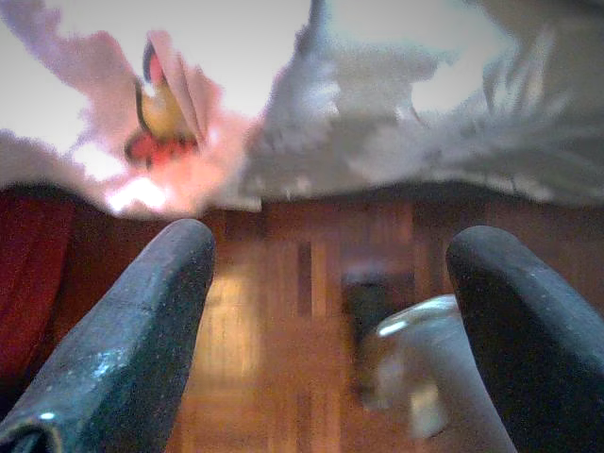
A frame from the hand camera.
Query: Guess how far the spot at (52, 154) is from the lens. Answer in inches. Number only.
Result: 9.4
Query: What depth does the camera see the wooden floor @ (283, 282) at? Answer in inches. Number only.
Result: 26.3
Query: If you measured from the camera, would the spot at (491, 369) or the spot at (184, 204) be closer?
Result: spot at (491, 369)
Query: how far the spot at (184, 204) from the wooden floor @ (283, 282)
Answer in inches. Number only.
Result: 17.4
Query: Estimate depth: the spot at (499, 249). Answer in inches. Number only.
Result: 3.3
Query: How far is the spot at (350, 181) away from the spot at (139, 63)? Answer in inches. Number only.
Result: 8.1
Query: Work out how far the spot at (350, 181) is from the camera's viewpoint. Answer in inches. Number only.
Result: 13.8
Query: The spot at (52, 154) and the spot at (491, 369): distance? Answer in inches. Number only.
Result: 10.4
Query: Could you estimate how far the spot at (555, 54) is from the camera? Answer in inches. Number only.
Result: 8.9
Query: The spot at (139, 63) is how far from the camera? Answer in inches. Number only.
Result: 8.0
